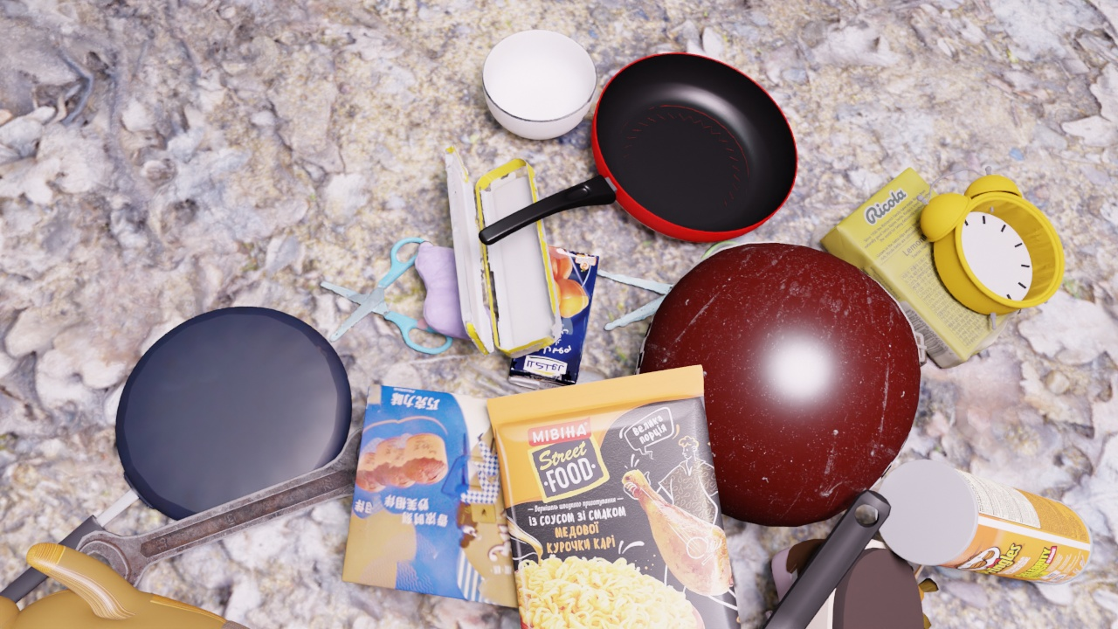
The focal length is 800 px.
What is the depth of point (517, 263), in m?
0.685
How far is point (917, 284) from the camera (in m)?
0.774
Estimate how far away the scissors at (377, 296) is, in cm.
75.4
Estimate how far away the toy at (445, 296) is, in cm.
74.1
